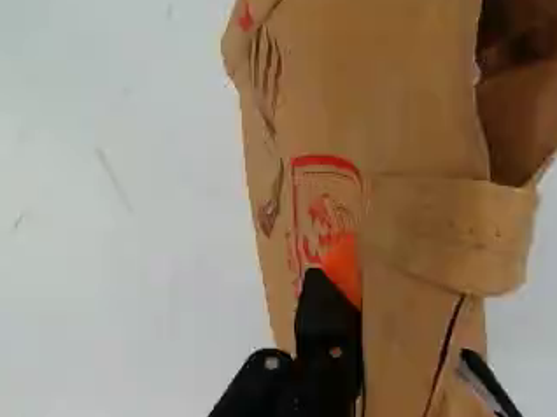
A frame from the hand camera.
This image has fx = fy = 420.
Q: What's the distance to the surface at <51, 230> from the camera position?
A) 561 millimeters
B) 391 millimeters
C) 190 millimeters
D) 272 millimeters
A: A
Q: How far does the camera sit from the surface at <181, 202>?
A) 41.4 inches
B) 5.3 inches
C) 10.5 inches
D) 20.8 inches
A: D
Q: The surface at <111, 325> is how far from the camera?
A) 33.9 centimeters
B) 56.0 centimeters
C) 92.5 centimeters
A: B
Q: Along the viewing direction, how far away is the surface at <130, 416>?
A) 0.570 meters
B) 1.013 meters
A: A
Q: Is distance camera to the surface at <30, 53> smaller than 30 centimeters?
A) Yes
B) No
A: B
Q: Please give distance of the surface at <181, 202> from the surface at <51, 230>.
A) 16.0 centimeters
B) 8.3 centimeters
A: A
